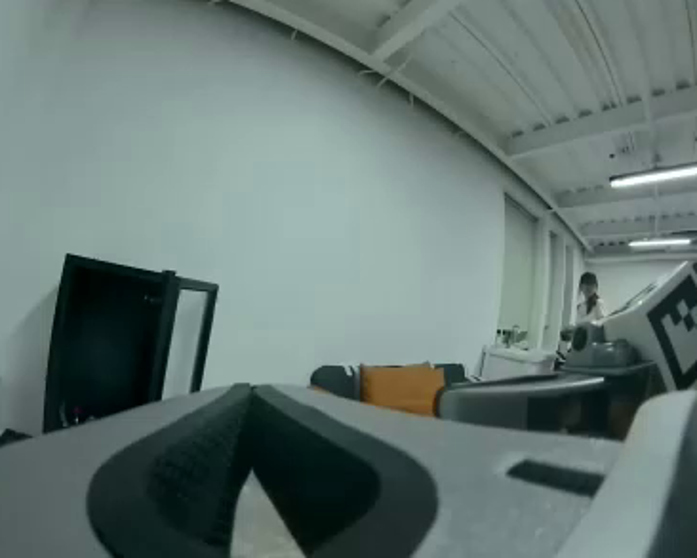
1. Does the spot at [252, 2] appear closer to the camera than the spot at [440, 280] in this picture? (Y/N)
Y
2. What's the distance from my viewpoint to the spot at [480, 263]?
2.80 metres
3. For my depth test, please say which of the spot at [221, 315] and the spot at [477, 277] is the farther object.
the spot at [477, 277]
